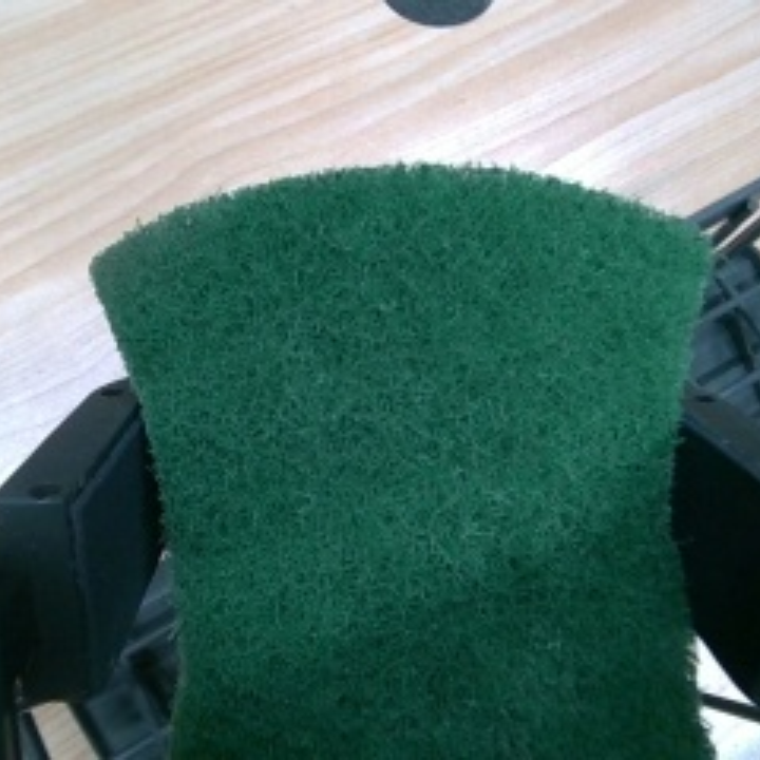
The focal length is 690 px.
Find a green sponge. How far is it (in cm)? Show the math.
Position in the image: (400, 327)
Endpoints: (156, 462), (669, 462)
Size in the image = 669 - 156 = 513 px
Physical size: about 5.8 cm
Depth = focal length * physical size / size in the image = 690 * 5.8 / 513 = 7.8 cm
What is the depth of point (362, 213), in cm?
7.2
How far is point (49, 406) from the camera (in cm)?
22.6
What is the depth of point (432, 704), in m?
0.077
